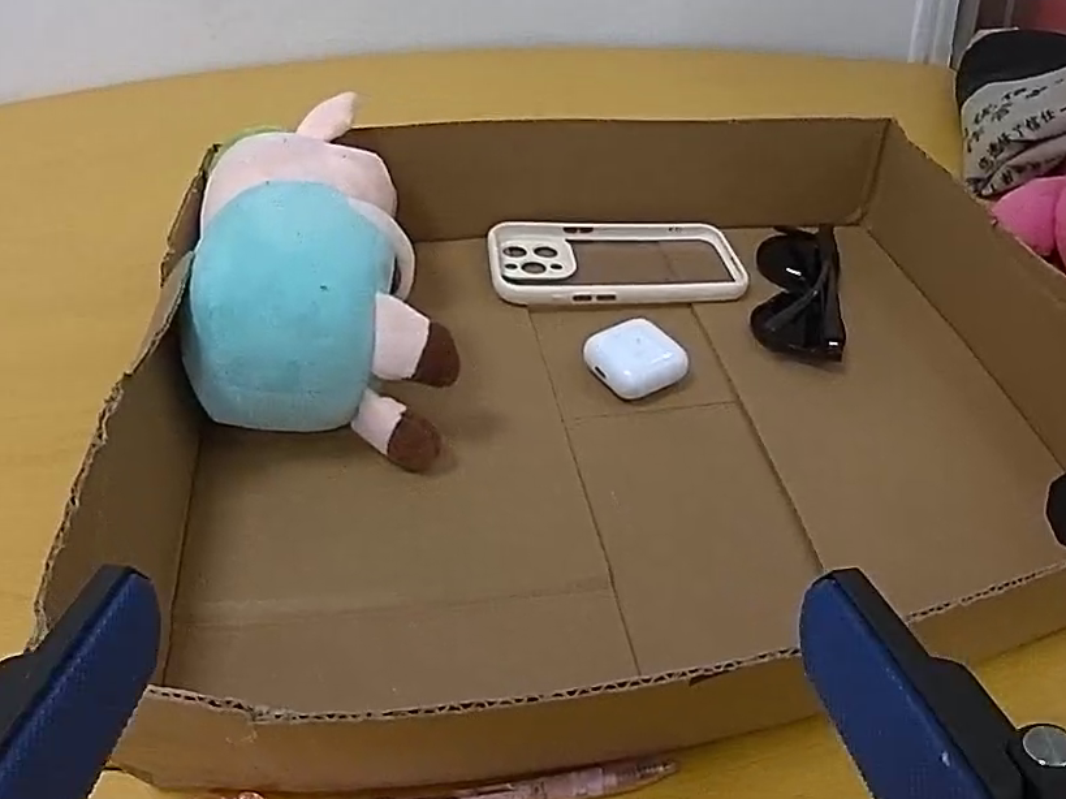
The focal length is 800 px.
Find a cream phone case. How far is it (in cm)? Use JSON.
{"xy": [617, 266], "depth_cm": 47.4}
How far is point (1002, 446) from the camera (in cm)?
34.8
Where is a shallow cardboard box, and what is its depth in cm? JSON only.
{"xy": [493, 715], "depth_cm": 17.7}
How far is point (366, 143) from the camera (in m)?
0.453
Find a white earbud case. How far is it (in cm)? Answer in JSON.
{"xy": [637, 357], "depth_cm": 38.0}
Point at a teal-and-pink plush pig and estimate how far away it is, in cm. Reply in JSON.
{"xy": [298, 292], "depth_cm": 30.5}
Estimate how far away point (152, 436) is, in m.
0.296
